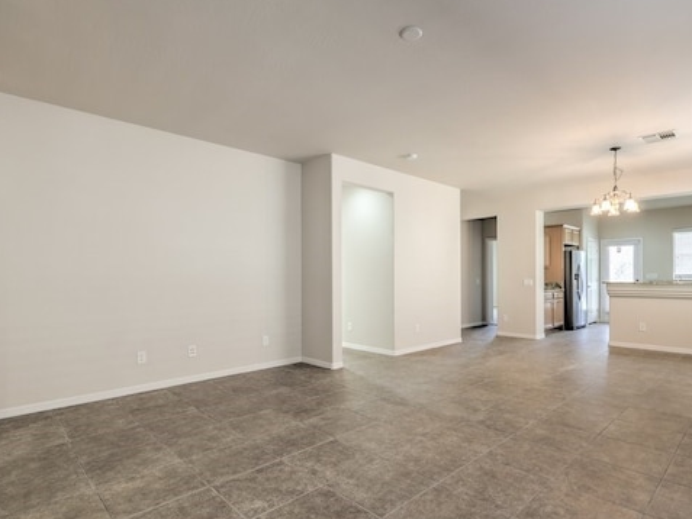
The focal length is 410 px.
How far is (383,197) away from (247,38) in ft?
12.4

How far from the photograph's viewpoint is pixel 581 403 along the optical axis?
12.3ft

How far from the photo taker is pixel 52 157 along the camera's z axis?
387cm

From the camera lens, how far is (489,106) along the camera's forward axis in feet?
12.4

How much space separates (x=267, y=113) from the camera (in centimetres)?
403

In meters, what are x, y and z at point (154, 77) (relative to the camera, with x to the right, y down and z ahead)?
(-1.51, -1.43, 3.33)

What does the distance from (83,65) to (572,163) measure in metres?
5.66

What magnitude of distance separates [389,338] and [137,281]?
11.6 feet

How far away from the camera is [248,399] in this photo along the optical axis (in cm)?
402

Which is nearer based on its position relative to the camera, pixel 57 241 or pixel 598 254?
pixel 57 241

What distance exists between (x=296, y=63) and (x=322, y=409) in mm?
2892

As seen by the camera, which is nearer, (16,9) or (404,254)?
(16,9)

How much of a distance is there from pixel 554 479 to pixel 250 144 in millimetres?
4445

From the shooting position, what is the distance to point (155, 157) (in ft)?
14.8

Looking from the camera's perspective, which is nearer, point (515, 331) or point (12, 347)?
point (12, 347)

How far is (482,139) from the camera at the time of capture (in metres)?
4.73

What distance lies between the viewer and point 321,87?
3475 millimetres

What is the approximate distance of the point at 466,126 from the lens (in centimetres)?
431

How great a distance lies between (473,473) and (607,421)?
5.31ft

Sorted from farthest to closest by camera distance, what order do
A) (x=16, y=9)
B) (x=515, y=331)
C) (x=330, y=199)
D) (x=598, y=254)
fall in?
(x=598, y=254) > (x=515, y=331) > (x=330, y=199) > (x=16, y=9)

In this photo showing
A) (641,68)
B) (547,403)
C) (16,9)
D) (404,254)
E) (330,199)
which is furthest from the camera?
(404,254)

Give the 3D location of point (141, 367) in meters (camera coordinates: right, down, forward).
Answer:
(-2.15, 1.15, 4.31)

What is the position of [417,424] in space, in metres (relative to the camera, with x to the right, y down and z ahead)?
(0.59, 1.36, 3.30)
